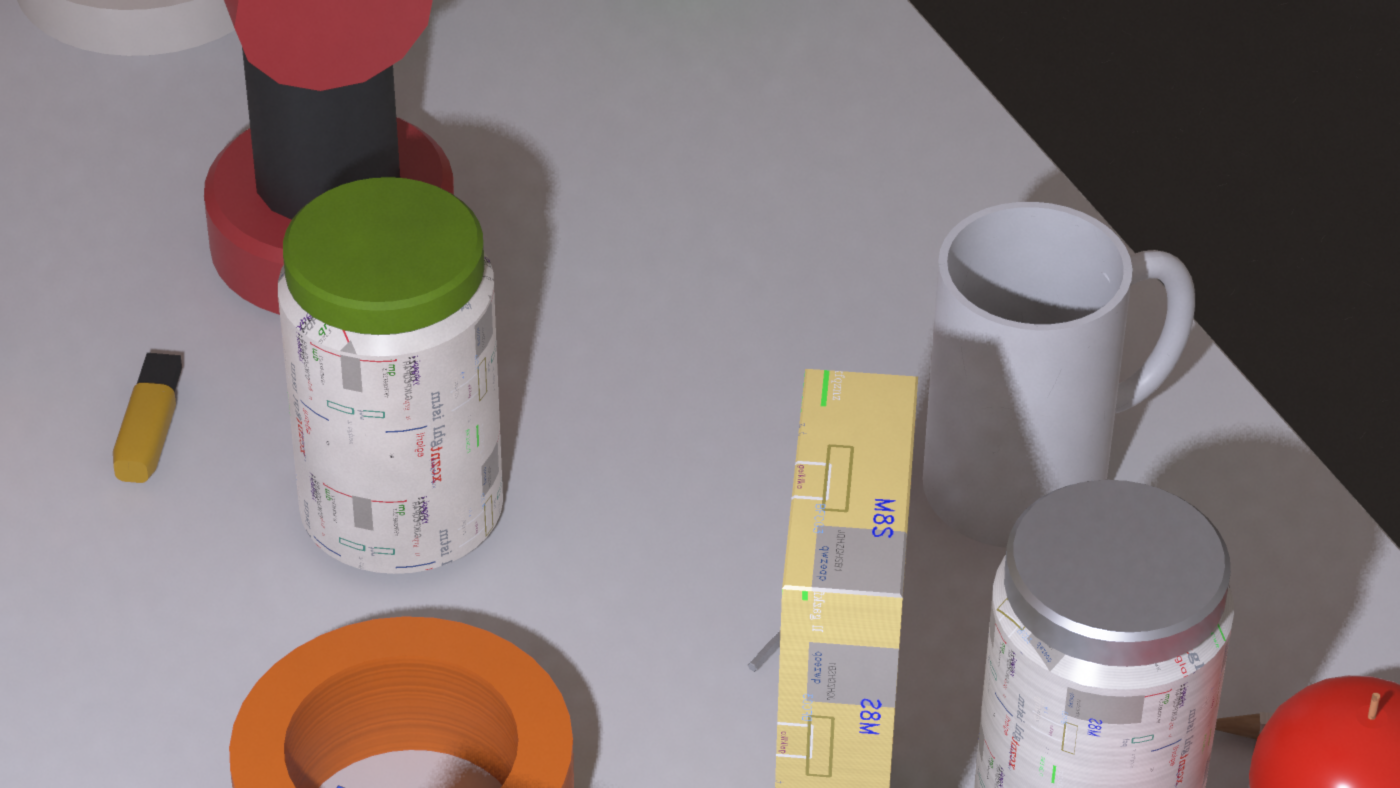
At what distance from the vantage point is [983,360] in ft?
4.055

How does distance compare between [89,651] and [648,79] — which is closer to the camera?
[89,651]

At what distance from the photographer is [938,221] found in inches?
56.02

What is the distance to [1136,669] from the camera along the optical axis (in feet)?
3.533

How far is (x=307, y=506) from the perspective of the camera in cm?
127.5

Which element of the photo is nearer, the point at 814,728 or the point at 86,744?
the point at 814,728

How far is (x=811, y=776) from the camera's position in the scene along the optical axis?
1088 millimetres

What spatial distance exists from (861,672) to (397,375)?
0.232m

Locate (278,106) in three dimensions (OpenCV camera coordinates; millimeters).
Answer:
(-157, -107, 1329)

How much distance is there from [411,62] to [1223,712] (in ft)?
1.532

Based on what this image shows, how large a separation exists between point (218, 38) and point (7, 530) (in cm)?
29.2

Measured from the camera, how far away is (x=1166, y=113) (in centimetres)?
295.9

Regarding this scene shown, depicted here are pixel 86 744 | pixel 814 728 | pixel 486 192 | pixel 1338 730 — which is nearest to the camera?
pixel 814 728

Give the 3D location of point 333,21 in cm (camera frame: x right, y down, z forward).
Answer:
(-13.2, -13.4, 128.5)

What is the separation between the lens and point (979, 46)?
3.021m

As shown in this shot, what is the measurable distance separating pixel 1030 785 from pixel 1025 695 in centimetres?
3.8

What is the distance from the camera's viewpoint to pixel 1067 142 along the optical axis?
2931mm

